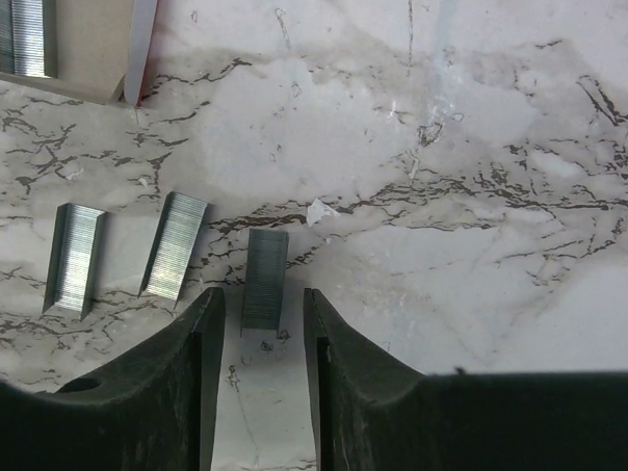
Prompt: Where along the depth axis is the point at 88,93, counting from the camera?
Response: Roughly 5.1 inches.

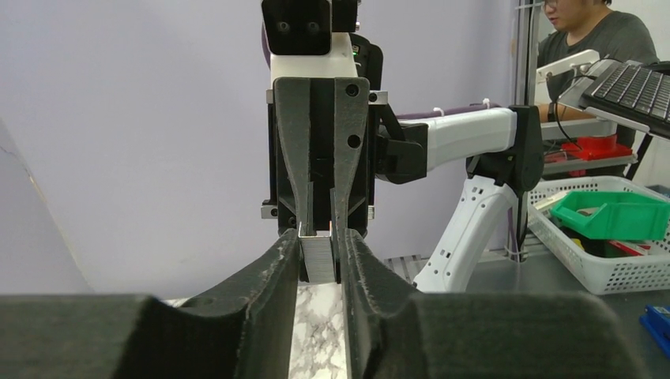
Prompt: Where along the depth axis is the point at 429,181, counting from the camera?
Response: Roughly 29.4 inches.

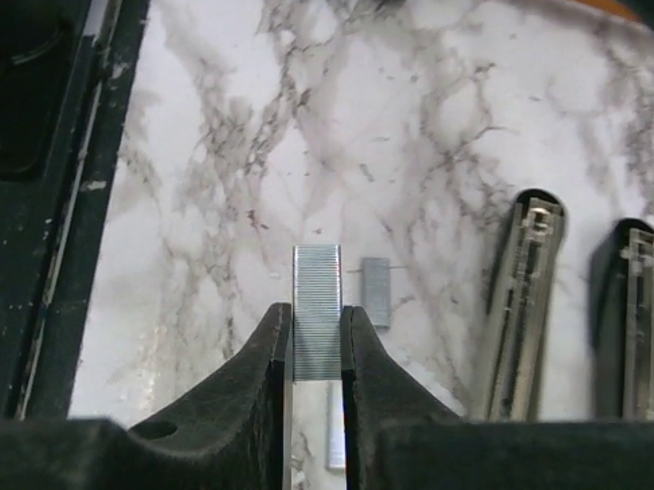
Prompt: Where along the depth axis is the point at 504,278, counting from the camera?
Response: Roughly 10.5 inches.

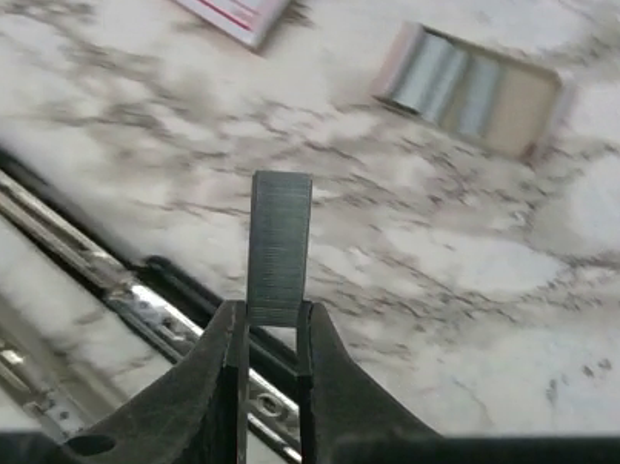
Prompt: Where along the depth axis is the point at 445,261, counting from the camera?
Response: Roughly 11.6 inches.

